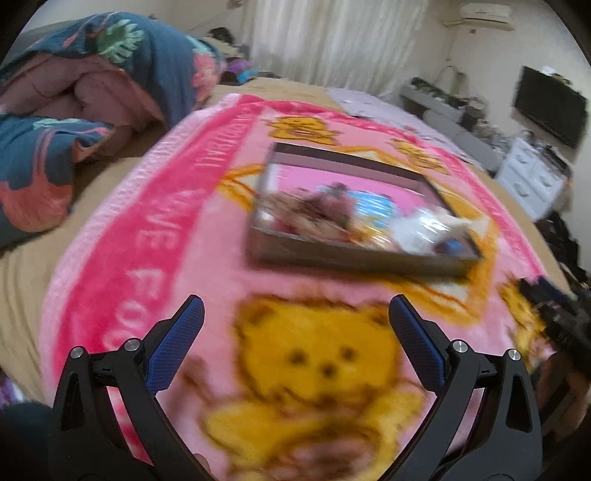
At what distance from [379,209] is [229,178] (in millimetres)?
226

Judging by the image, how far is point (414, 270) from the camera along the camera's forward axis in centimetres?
23.2

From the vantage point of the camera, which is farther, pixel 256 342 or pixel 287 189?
pixel 287 189

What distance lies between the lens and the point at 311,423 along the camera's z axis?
0.120m

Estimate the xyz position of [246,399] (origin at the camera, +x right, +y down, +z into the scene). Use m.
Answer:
(-0.033, 0.112, 0.124)

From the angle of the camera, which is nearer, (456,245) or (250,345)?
(250,345)

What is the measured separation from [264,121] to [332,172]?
0.278 meters

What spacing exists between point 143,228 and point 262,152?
0.258m

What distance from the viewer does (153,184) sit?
0.288m

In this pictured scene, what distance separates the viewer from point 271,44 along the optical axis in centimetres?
188.5

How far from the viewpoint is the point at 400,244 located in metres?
0.244

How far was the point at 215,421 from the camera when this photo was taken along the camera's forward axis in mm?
110

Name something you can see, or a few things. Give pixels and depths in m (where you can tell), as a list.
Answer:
- pink bear-print blanket (155, 236): 0.216 m
- folded dark floral quilt (85, 104)
- shallow dark box (354, 261): 0.216 m

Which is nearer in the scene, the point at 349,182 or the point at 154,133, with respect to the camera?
the point at 349,182

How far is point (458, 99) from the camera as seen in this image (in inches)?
66.12

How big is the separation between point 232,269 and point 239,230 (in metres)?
0.056

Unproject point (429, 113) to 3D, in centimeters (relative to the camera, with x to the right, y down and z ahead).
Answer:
(147.8, -134.1, 192.3)

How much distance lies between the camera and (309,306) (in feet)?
0.624
